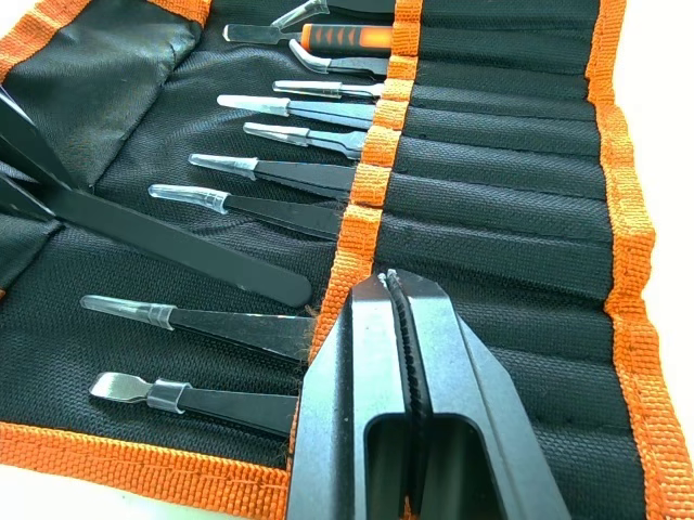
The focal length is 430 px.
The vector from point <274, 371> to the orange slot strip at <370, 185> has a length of 5.9cm.
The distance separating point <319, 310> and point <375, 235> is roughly 2.6cm.
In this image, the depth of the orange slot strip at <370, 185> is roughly 12.6cm.
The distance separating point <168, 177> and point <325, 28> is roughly 7.7cm.
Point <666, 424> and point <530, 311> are 3.5cm apart.
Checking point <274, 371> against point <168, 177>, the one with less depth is point <274, 371>.
